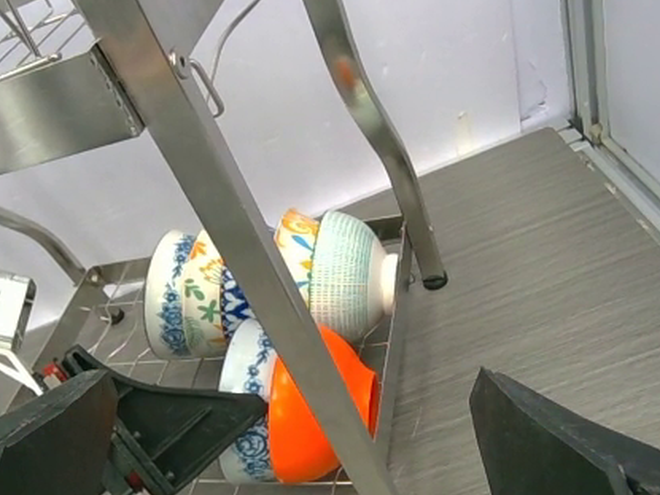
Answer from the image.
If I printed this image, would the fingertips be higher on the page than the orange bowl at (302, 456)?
Yes.

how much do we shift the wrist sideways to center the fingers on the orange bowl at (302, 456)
Right by 0.4 cm.

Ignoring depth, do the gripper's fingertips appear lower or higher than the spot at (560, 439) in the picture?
Higher.

